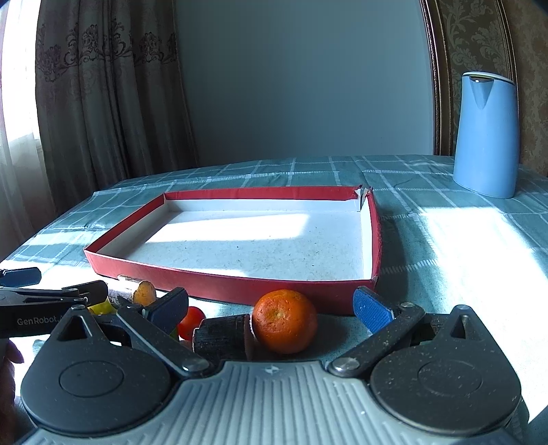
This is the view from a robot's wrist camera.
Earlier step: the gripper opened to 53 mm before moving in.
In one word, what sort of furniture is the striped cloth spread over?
Table
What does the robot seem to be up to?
It seems to be reaching for the small items gathered in front of it.
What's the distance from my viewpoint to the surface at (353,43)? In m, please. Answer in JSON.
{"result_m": 0.85}
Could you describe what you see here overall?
A shallow rectangular container with a white inside and a dark red rim sits on a blue-green striped cloth, with a few small round and blocky items in front of it. A black gripper reaches in from the bottom of the view. Behind are a tall blue container, patterned grey curtains and a plain blue-grey wall.
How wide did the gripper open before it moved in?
53 mm
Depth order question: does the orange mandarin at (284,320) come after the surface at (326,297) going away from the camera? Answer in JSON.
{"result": false}
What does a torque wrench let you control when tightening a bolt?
How much turning force is applied
